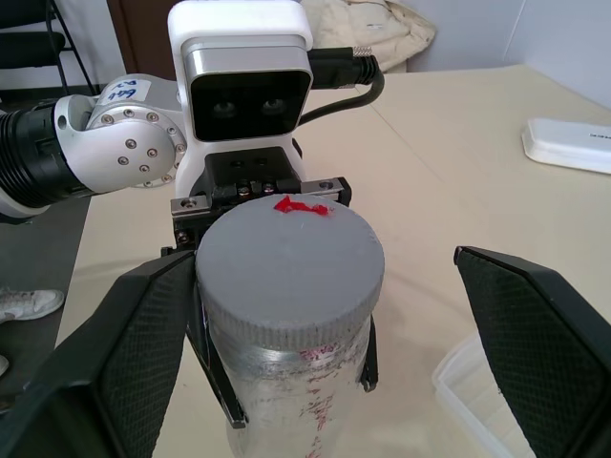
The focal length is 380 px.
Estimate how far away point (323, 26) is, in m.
1.006
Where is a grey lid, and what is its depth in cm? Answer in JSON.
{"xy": [291, 281], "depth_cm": 9.0}
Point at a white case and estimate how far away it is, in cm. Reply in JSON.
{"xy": [576, 145], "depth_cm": 48.9}
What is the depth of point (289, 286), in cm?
8.9
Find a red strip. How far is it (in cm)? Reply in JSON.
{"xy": [287, 205], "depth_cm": 11.3}
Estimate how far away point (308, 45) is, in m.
0.126
